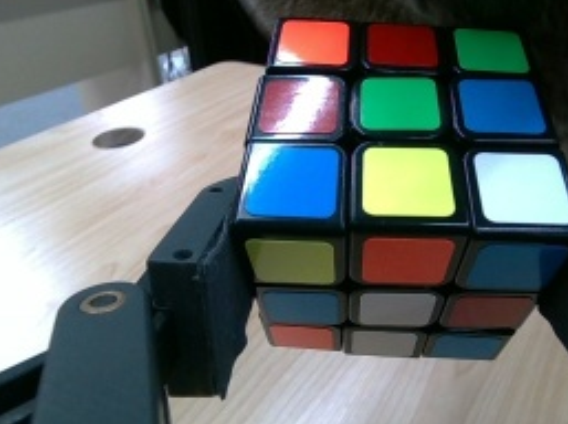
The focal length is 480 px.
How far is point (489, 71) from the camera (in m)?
0.099
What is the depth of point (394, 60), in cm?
10.1
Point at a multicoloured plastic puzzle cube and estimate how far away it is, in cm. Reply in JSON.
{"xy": [407, 226], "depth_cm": 8.1}
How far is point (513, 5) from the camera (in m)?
0.104
